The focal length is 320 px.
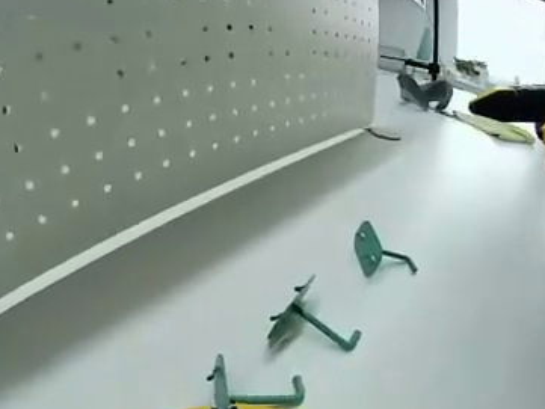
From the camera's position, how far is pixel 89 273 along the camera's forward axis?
19.5 cm

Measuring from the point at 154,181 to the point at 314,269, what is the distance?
136mm

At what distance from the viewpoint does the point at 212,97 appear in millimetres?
251

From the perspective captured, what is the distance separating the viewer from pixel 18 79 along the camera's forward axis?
0.428 ft

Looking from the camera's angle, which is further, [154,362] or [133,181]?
[133,181]

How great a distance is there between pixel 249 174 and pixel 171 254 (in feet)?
0.475

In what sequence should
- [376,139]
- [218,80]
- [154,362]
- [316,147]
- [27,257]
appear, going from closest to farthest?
[154,362]
[27,257]
[218,80]
[316,147]
[376,139]

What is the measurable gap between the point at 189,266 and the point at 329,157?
24.2cm

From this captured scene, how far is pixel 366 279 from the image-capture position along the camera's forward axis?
0.203m

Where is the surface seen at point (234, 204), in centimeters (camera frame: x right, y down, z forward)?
(-3.3, 0.0, 28.1)

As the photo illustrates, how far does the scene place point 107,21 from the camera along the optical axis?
0.161m

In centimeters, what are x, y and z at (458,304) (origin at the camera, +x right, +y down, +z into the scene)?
(12.9, 6.0, 18.3)

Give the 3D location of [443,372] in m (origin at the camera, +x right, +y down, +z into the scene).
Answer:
(0.098, 0.085, 0.139)

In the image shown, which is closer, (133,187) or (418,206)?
(133,187)

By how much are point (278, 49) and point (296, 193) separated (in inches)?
5.71

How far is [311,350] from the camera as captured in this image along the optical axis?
15.3cm

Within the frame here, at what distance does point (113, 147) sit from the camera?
198mm

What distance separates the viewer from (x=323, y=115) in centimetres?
39.4

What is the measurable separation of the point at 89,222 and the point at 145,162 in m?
0.061

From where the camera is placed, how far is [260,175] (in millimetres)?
335

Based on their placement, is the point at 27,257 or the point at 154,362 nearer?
the point at 154,362

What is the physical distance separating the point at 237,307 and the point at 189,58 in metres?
0.182

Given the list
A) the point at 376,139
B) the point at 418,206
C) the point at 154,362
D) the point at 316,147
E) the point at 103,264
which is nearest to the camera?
the point at 154,362
